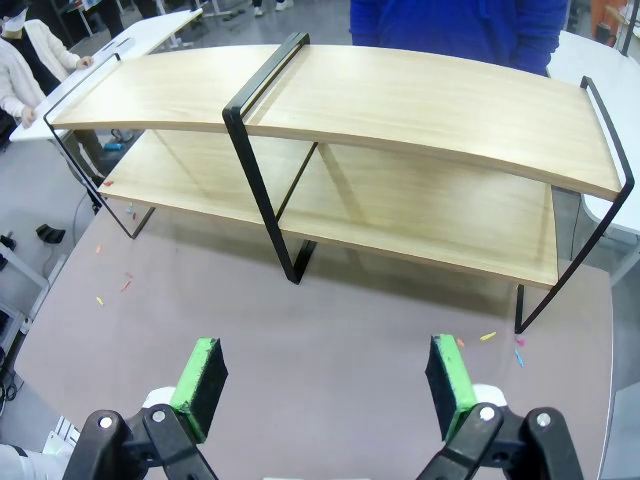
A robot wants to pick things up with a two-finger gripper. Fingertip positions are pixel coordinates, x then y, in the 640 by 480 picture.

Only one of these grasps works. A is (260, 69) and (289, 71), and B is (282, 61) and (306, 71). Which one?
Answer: A

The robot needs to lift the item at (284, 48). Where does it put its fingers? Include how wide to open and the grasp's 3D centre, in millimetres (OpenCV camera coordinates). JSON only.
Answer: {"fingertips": [[252, 71], [294, 73]], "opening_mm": 62, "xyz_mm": [-59, -217, 410]}

